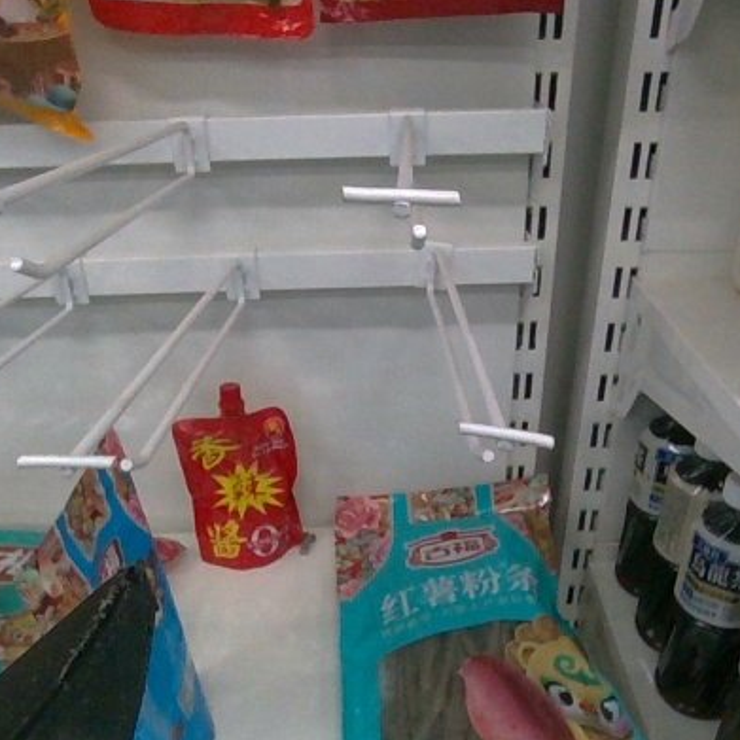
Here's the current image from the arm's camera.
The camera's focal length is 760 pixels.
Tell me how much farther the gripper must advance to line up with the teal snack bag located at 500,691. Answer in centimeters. 26.0 centimeters
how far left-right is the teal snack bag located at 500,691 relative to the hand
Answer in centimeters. right 6.3 centimeters
